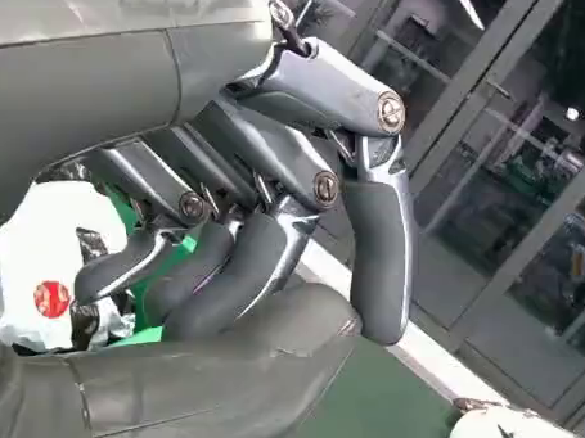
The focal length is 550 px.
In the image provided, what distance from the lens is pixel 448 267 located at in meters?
2.651

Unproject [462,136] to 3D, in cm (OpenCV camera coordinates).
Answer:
(80.9, -39.2, 256.0)

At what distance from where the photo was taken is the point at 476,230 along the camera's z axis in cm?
258.2

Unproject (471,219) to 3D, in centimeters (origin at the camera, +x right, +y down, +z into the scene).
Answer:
(86.6, 0.0, 258.8)

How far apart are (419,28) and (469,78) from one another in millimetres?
341

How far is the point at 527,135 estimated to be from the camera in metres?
2.443

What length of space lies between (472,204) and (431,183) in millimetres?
225

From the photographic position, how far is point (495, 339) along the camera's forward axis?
8.453 feet

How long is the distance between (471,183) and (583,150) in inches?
20.38

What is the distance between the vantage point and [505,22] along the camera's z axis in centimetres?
242.4

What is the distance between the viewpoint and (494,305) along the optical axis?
2.566 metres

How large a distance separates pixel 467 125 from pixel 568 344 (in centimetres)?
114.2

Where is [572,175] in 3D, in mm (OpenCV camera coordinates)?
(1273, -201, 2378)

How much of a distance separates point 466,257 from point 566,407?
0.849 metres

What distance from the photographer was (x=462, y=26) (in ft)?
8.227

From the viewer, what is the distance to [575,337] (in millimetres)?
2418

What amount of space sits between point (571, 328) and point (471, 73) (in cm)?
128.0

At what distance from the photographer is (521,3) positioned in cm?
238.9
